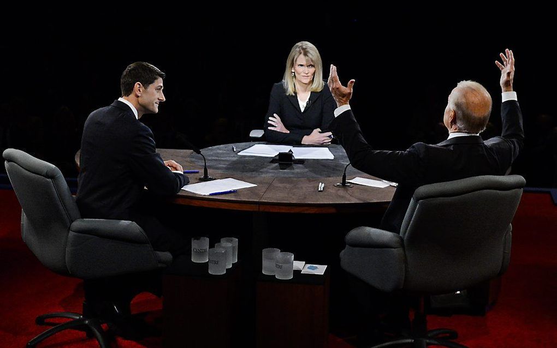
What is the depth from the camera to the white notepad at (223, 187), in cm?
535.5
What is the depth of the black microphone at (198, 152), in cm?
574.2
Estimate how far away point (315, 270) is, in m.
4.984
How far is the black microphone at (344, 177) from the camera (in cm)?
547.3
